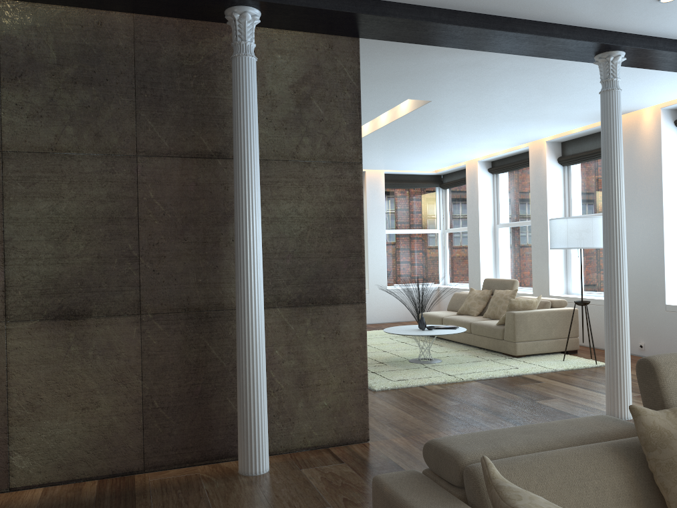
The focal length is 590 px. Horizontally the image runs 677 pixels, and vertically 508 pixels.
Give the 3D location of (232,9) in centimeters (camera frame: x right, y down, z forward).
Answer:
(-65, -151, 366)

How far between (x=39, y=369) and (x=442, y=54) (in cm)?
380

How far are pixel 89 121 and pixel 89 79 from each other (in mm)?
256

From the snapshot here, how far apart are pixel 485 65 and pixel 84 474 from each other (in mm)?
4466

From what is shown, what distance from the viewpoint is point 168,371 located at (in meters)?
3.79

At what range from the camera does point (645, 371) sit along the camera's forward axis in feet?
7.08

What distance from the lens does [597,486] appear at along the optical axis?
6.07 feet

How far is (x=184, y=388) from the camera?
383cm

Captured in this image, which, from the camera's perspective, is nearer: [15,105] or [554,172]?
[15,105]

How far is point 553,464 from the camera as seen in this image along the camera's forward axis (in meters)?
1.86

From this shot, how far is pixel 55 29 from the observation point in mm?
3598

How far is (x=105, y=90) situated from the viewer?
12.1 ft

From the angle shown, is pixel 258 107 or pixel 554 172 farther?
pixel 554 172

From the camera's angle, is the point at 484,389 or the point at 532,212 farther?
the point at 532,212

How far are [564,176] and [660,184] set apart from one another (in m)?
2.08

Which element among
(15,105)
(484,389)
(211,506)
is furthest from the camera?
(484,389)

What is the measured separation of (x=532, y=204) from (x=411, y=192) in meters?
3.46

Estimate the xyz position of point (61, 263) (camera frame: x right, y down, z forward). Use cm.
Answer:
(-168, 5, 359)

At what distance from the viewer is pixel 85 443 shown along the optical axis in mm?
3622

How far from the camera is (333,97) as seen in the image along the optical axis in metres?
4.20

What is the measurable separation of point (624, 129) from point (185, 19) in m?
5.91

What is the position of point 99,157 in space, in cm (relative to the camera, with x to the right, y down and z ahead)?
(-148, -60, 367)

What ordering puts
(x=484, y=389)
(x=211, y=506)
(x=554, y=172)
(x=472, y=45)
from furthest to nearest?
(x=554, y=172)
(x=484, y=389)
(x=472, y=45)
(x=211, y=506)
